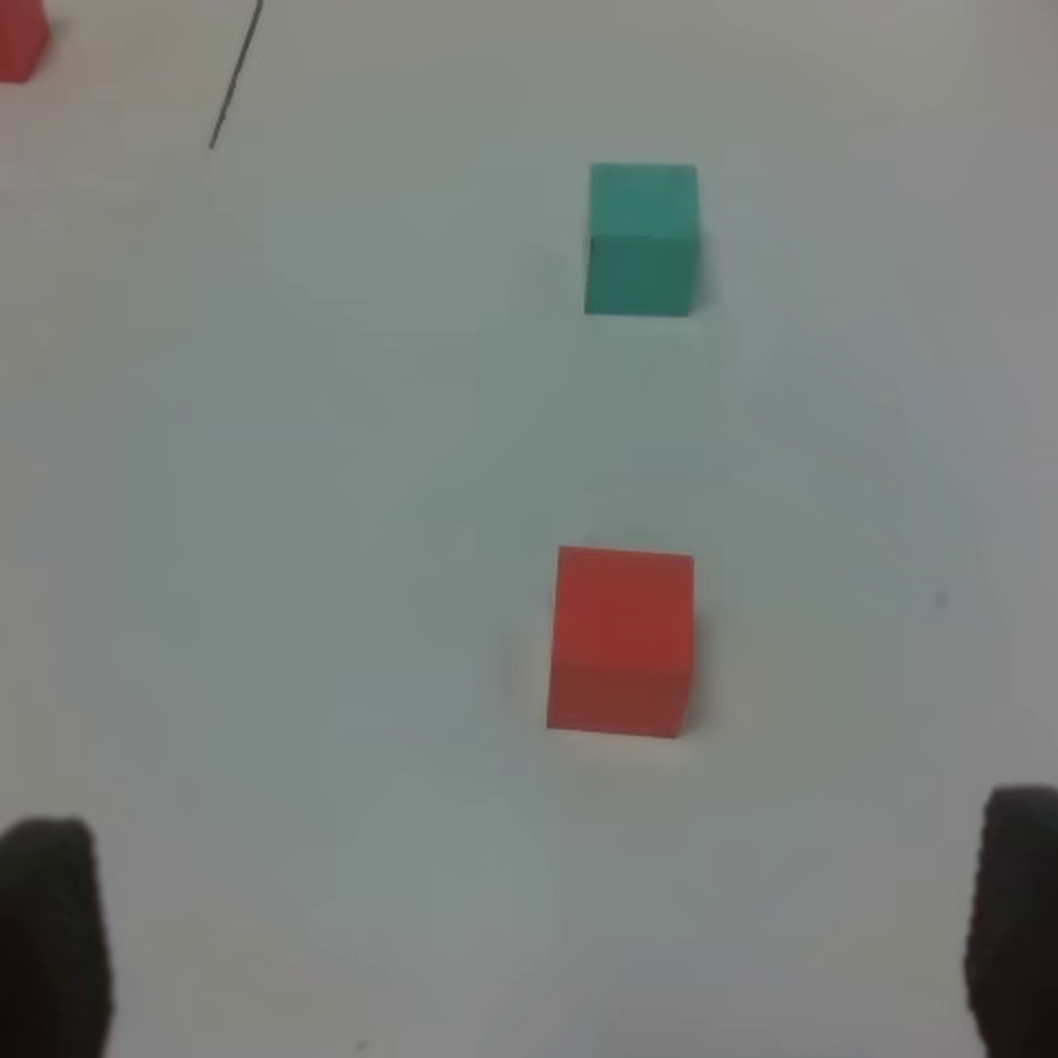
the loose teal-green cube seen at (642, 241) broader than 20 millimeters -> Yes
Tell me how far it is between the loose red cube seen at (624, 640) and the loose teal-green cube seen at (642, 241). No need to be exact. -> 181 millimeters
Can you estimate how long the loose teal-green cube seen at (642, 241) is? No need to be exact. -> 57 millimeters
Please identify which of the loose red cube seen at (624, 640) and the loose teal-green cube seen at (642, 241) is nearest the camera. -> The loose red cube
